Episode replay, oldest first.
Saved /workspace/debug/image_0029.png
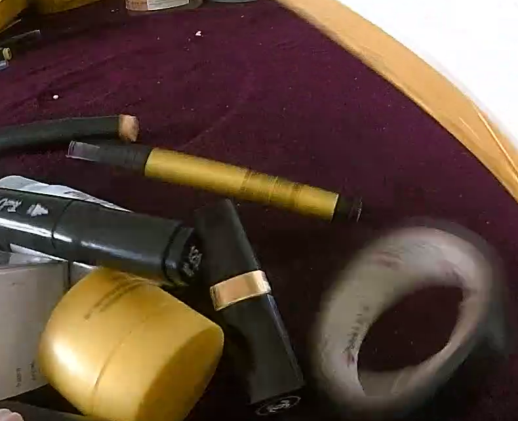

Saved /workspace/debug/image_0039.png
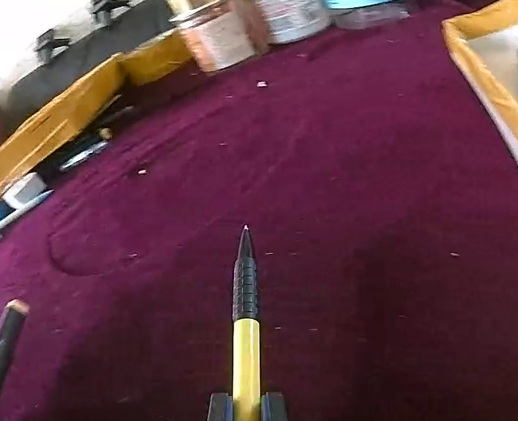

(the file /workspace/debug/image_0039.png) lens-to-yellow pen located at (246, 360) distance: 11.7 cm
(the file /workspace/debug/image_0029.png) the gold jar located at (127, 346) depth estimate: 7.9 cm
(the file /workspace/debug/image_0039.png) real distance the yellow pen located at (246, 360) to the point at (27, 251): 27.8 cm
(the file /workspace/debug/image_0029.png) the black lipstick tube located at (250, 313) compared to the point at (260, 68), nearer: the black lipstick tube located at (250, 313)
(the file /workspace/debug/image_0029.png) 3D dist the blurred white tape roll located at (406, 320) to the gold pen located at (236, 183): 7.8 cm
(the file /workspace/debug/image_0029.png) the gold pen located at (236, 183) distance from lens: 14.8 cm
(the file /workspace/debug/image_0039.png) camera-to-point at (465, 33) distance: 24.8 cm
